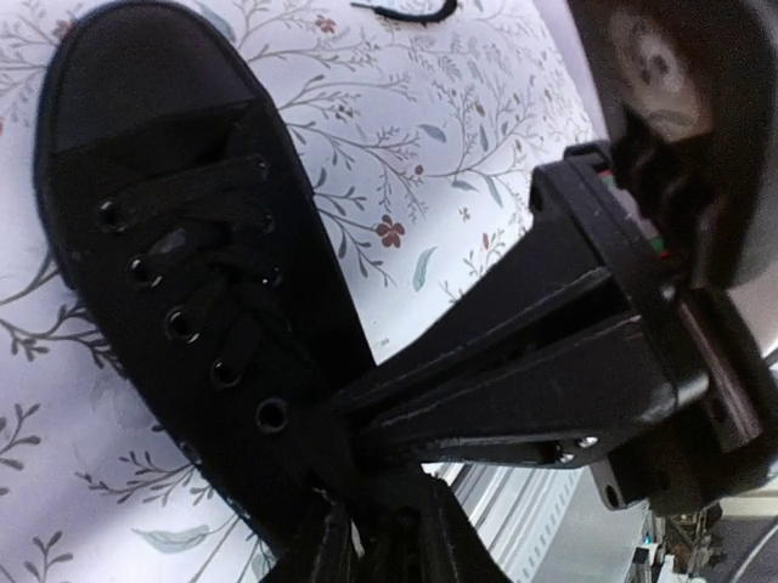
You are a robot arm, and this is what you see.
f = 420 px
Operator: how far left-right is the black shoe at column 187, row 236 relative to the hand
[mm] Roughly is fine. Number only. Positive means right.
Robot: -49
Operator: How far is it, along the gripper's heading, from the fingertips to the black shoe at column 187, row 236? [mm] Roughly is fine. Number only.
Robot: 28
